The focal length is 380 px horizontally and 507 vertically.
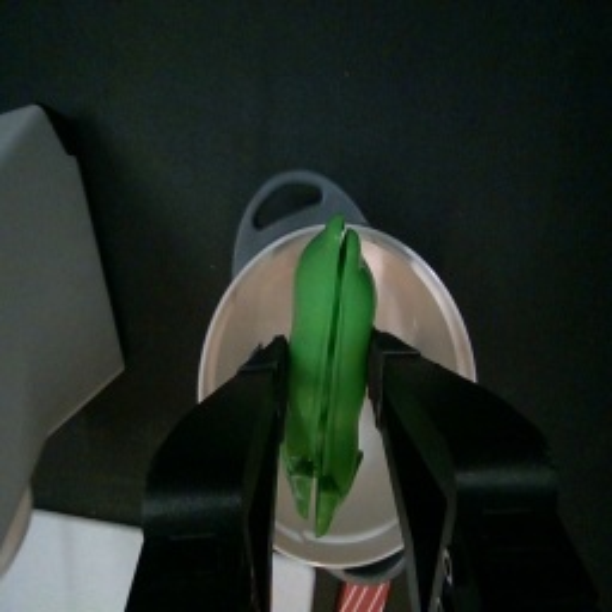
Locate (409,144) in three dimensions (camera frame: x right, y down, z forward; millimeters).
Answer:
(61, -71, 223)

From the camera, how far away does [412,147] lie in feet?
0.731

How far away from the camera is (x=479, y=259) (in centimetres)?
23.1

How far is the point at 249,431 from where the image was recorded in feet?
0.269

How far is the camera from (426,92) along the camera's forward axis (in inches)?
8.56

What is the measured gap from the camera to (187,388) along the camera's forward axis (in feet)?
0.828

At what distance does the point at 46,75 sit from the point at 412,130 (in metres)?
0.222

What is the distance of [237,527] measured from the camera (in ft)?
0.231

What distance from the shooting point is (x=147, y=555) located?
6.9 centimetres

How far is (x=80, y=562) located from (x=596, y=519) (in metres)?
0.357

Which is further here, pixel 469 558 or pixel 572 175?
pixel 572 175

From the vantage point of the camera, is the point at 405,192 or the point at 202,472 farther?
the point at 405,192

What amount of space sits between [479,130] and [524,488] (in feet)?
0.624

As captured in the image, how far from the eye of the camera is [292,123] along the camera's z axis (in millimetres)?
223

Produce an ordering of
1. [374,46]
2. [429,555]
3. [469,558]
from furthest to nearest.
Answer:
[374,46], [429,555], [469,558]

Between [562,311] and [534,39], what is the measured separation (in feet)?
0.403

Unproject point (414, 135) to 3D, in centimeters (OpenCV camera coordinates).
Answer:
(6.3, -7.5, 22.2)
